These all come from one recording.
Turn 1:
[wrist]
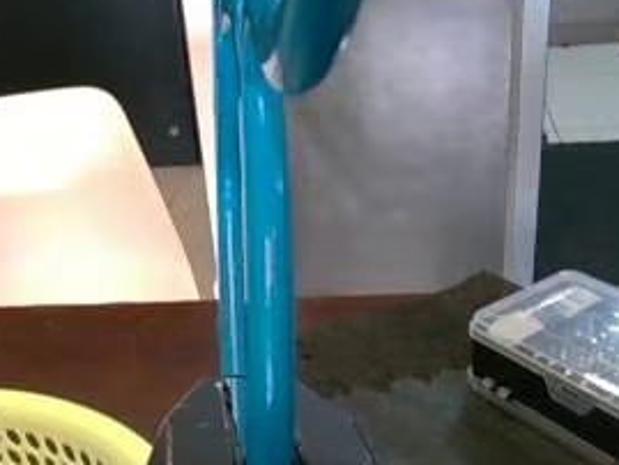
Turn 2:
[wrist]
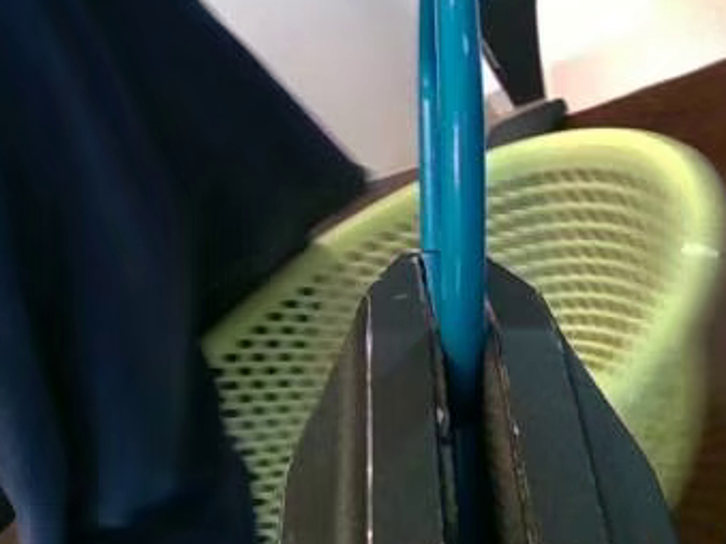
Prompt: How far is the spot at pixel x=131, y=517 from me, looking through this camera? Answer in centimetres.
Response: 36.8 centimeters

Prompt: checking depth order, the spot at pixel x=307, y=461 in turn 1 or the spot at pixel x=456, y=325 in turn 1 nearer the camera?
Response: the spot at pixel x=307, y=461 in turn 1

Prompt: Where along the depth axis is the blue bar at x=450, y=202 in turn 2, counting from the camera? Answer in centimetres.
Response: 8.1 centimeters

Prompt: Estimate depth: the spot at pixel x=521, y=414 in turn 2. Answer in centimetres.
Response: 7.5 centimeters

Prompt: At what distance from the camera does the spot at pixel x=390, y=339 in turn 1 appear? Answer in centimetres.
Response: 60.3 centimeters

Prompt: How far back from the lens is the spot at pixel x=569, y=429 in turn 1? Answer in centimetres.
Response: 50.0 centimeters

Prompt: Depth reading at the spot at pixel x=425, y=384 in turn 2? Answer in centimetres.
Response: 7.9 centimeters

